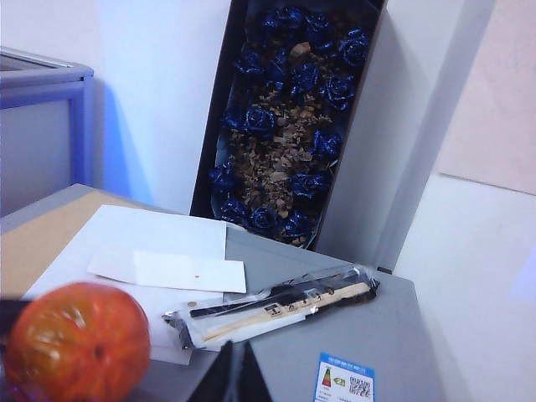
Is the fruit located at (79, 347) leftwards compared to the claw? Yes.
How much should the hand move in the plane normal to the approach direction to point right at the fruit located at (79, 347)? Left: 91 mm; down: 85 mm.
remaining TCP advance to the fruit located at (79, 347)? ~63 mm.
